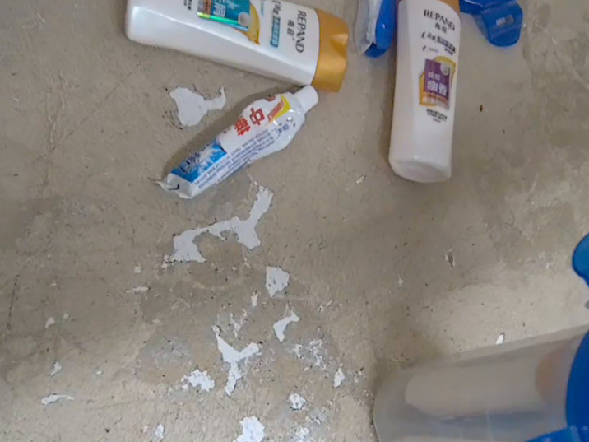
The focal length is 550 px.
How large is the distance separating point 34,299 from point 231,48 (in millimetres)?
153

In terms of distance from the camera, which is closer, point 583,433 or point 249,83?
point 583,433

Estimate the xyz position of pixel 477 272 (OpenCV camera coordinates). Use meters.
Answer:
(0.111, 0.031, 0.338)

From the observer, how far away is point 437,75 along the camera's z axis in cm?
33.3

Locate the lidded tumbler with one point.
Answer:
(464, 422)

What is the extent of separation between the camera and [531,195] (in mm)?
369

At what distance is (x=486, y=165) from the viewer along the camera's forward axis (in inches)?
14.29

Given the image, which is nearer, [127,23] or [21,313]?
[21,313]

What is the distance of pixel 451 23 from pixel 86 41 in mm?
211

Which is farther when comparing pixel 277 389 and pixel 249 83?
pixel 249 83

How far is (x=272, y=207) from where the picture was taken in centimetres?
30.3

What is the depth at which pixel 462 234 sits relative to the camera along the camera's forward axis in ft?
1.121

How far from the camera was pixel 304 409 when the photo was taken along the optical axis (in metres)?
0.276

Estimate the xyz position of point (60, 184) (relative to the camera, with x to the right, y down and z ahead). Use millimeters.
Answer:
(-113, -15, 268)

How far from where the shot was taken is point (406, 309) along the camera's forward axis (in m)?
0.314

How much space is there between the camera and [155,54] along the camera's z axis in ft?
1.004

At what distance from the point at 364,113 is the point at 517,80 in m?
0.125

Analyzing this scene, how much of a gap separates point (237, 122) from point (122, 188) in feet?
0.216
